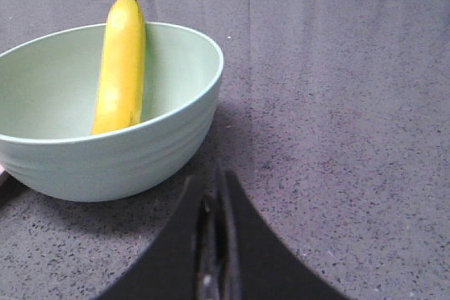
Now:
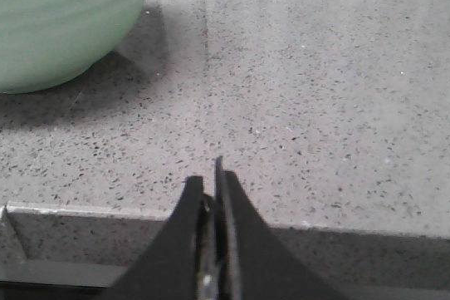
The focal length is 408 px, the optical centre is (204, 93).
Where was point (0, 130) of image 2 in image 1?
[97, 235]
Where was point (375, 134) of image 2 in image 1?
[403, 265]
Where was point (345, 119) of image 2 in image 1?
[378, 246]
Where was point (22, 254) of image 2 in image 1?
out of view
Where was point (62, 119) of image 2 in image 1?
[144, 227]
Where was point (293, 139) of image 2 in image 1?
[333, 264]
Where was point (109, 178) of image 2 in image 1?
hidden
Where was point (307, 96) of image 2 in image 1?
[346, 218]
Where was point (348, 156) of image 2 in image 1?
[379, 287]
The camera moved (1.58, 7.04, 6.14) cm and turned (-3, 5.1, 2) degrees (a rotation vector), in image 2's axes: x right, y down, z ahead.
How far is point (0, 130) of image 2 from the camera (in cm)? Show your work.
Match in image 1: (97, 235)
Lens distortion: small
Corrected for the turn = (97, 235) rotated by (3, -5.1, -2) degrees = (64, 219)
Disparity in y = 219 - 130 = 89 px
Pixels from centre = 219 - 93 = 126 px
Depth = (focal length * move down - pixels from centre * move ahead) / disparity = (408 * 7.04 - 126 * 6.14) / 89 = (2872.32 - 773.64) / 89 = 2098.68 / 89 = 23.6 cm
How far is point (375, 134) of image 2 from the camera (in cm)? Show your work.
Match in image 1: (403, 265)
Lens distortion: small
Corrected for the turn = (403, 265) rotated by (3, -5.1, -2) degrees = (362, 228)
Disparity in y = 228 - 134 = 94 px
Pixels from centre = 228 - 93 = 135 px
Depth = (focal length * move down - pixels from centre * move ahead) / disparity = (408 * 7.04 - 135 * 6.14) / 94 = (2872.32 - 828.9) / 94 = 2043.42 / 94 = 21.7 cm
